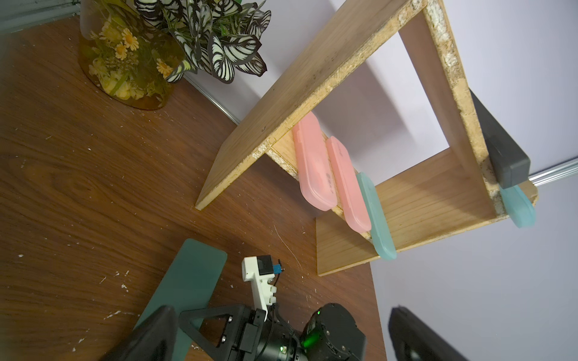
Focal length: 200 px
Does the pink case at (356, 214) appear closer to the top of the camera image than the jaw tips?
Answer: Yes.
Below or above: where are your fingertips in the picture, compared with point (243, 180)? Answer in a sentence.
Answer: In the picture, the fingertips are below point (243, 180).
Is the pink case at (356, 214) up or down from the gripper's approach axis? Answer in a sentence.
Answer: You'd move down.
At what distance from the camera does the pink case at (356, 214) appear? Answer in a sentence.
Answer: The depth is 370 mm.
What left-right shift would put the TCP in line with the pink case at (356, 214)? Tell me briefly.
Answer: About 122 mm to the right, I think.
